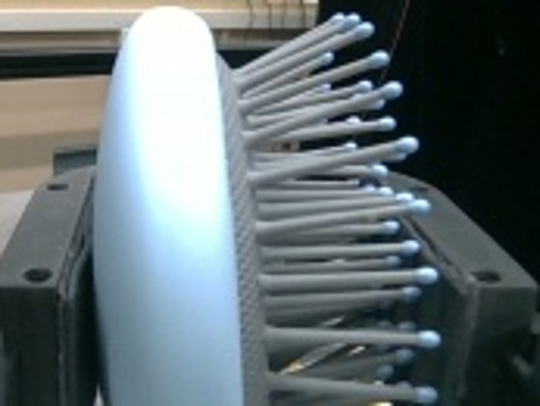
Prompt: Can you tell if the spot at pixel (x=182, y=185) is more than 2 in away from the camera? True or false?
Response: true

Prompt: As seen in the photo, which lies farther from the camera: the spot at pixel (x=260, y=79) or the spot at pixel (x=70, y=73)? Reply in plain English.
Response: The farther one is the spot at pixel (x=70, y=73).

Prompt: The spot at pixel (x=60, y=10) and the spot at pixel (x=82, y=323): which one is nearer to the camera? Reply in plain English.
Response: The spot at pixel (x=82, y=323) is closest.

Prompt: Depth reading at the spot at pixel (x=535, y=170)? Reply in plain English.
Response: Approximately 55.3 in.

